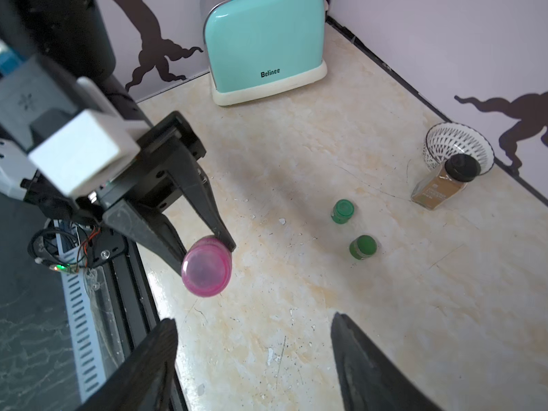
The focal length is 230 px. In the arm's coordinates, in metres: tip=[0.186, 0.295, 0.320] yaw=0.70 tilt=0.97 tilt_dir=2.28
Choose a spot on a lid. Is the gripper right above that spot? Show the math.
Lid: at (206, 266)
Spot straight below the gripper: (255, 333)
Gap right in the image ≈ -0.032 m
Gap up in the image ≈ 0.035 m
Image right, in the arm's axes = (cos(yaw), sin(yaw)) = (cos(0.70), sin(0.70)) = (0.765, 0.644)
Image up, in the arm's axes = (-sin(yaw), cos(yaw)) = (-0.644, 0.765)
Move = gap right · image right + gap up · image up = -0.032 · (0.765, 0.644) + 0.035 · (-0.644, 0.765) = (-0.047, 0.006) m
Target = tip + move = (0.186, 0.295) + (-0.047, 0.006) = (0.139, 0.301) m
Distance to move = √((-0.047)² + 0.006²) = 0.047 m
Lined up (within 0.02 m)? 0.047 ≥ 0.02, so no
